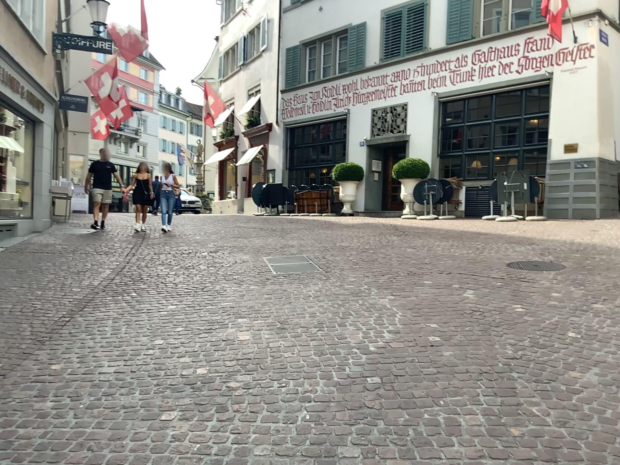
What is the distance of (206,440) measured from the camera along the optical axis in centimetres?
266

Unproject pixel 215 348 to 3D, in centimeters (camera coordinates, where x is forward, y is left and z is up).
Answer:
(400, 69, -90)

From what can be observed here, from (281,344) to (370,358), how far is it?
74 cm

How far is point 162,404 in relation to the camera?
10.1ft

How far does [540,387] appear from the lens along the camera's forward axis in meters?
3.21

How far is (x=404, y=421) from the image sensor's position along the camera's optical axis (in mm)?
2832

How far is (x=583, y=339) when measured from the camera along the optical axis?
160 inches

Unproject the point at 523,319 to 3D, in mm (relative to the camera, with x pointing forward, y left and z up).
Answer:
(4582, -1937, -772)

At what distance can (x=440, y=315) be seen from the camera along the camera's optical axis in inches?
189

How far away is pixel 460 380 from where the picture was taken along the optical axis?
3340 millimetres

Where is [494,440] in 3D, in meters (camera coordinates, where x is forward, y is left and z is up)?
(2.63, -0.96, -1.06)

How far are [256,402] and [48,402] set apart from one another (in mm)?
1277

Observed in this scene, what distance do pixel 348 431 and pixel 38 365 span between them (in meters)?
2.36

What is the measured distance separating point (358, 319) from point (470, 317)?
3.33ft

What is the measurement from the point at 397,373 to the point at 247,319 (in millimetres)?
1726

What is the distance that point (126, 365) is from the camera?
12.1ft

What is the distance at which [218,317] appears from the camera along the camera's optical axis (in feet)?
15.9
